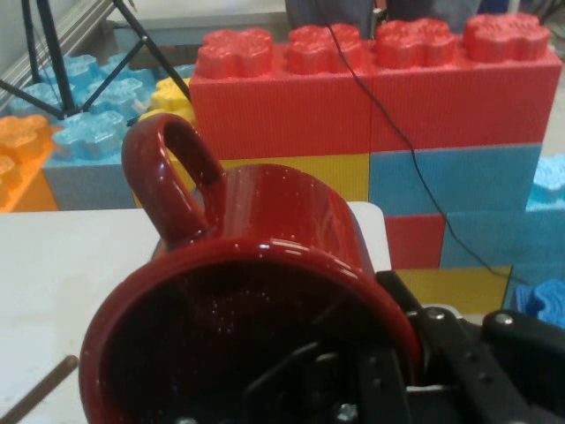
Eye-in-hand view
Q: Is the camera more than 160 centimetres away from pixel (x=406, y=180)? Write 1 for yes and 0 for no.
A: 0
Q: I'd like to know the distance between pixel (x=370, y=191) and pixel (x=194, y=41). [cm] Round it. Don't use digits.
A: sixty-three centimetres
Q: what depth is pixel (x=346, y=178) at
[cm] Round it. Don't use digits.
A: ninety-seven centimetres
